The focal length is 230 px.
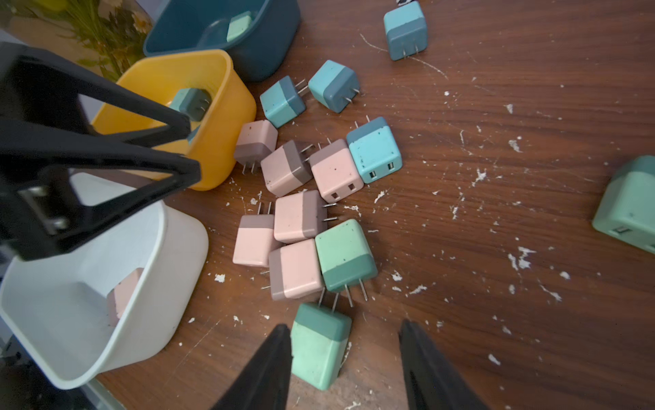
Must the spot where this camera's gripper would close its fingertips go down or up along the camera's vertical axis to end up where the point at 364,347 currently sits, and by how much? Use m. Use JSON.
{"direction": "down", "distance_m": 0.057}

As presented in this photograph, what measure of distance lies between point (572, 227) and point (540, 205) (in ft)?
0.076

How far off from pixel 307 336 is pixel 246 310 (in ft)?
0.296

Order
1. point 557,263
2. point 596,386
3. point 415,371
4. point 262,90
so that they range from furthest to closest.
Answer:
point 262,90 > point 557,263 > point 596,386 > point 415,371

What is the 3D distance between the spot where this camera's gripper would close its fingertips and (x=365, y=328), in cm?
10.9

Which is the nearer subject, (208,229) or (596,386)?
(596,386)

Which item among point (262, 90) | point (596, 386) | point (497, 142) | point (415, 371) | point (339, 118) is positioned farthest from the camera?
point (262, 90)

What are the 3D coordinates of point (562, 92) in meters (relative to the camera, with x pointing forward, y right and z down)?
(0.209, 0.206, -0.098)

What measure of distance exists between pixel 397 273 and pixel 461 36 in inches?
10.77

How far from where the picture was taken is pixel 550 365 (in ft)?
0.483

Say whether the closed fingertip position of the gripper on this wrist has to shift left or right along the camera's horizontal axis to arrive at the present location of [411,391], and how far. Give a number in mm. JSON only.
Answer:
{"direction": "right", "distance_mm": 26}

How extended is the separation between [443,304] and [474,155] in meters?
0.130

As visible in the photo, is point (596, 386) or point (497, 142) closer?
point (596, 386)

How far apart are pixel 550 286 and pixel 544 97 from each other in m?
0.163

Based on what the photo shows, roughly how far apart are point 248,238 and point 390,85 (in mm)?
236

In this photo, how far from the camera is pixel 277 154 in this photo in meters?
0.262

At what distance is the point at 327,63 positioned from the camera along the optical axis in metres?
0.282

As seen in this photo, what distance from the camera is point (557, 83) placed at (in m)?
0.214

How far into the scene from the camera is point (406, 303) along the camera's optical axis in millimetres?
189

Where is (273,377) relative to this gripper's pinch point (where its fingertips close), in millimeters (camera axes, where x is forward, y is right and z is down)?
(-19, -22, 2)

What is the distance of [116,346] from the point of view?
0.189 meters

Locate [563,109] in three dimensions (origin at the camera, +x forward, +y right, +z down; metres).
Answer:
(0.204, 0.201, -0.081)

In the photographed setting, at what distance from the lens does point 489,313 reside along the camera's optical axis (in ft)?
0.552

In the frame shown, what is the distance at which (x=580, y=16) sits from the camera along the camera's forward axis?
0.761 ft

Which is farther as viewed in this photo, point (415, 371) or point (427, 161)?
point (427, 161)

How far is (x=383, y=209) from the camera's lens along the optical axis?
0.744ft

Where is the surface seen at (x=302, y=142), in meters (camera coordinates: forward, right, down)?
(0.295, -0.045, -0.076)
